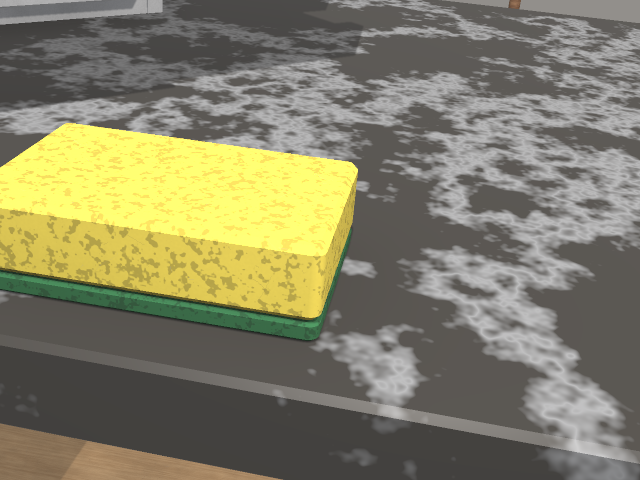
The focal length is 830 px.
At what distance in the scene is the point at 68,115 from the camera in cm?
36.9

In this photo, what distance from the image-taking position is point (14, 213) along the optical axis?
0.221 meters

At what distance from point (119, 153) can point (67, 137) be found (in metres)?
0.022

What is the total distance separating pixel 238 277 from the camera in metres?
0.217

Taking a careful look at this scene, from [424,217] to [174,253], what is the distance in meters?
0.114

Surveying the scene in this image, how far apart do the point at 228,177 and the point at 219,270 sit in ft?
0.131

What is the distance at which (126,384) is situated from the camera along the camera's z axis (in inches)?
8.32

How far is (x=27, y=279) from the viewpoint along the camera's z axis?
23.0cm

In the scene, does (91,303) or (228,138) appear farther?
(228,138)

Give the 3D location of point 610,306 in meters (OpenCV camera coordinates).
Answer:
(0.089, 0.020, 0.254)

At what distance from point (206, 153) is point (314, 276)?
0.233 ft

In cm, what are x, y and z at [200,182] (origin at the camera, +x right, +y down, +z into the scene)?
(-3.5, -1.7, 24.2)

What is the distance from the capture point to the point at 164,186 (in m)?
0.237

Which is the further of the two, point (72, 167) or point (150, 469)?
point (150, 469)

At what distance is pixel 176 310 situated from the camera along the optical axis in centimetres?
22.5

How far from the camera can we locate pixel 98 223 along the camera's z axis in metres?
0.218

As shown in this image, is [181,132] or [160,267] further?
[181,132]
